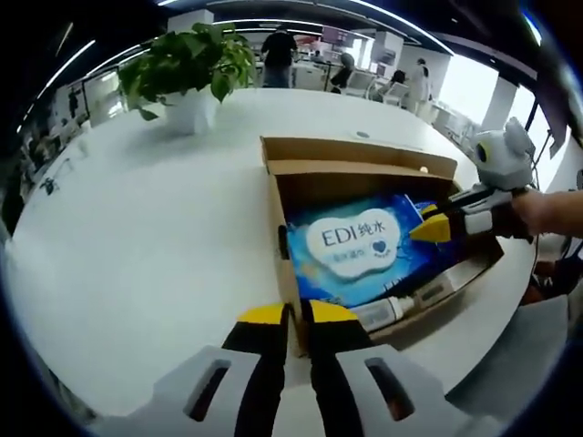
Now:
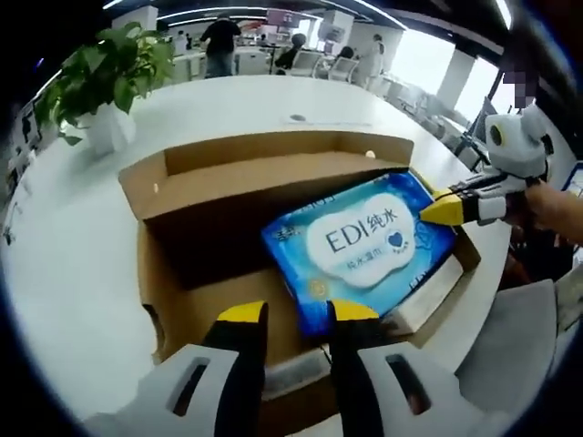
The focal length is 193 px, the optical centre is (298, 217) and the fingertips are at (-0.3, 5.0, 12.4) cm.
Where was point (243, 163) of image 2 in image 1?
[320, 161]
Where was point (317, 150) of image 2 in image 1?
[378, 162]
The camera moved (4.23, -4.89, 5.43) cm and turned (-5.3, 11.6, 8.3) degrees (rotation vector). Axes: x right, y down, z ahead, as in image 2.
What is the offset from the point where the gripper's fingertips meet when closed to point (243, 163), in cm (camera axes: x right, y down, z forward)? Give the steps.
Match in image 1: (320, 161)
Lens distortion: too large to triangulate
Depth by eye ≈ 25.0 cm
Right of the camera ≈ -7.5 cm
Down from the camera ≈ -7.4 cm
From the fingertips = (right, down, depth) - fingertips = (-7.5, -7.4, 25.0) - (-0.3, 5.0, 12.4) = (-7.2, -12.4, 12.6) cm
Would closing now pinch that exact spot? no
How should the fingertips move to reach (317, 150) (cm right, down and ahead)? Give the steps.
Match in image 1: (378, 162)
Lens distortion: too large to triangulate
Depth by eye ≈ 32.0 cm
Right of the camera ≈ 3.3 cm
Down from the camera ≈ -11.5 cm
From the fingertips = (right, down, depth) - fingertips = (3.3, -11.5, 32.0) - (-0.3, 5.0, 12.4) = (3.6, -16.5, 19.6) cm
Would closing now pinch that exact spot? no
